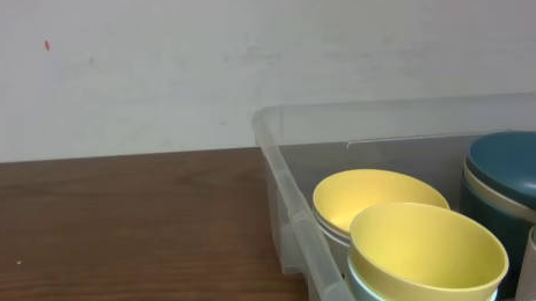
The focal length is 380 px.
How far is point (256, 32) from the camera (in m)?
0.540
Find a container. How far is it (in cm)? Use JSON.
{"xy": [293, 215], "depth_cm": 20.8}
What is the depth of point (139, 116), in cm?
57.9
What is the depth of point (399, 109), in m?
0.382
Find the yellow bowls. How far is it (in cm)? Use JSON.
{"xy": [426, 261], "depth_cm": 22.0}
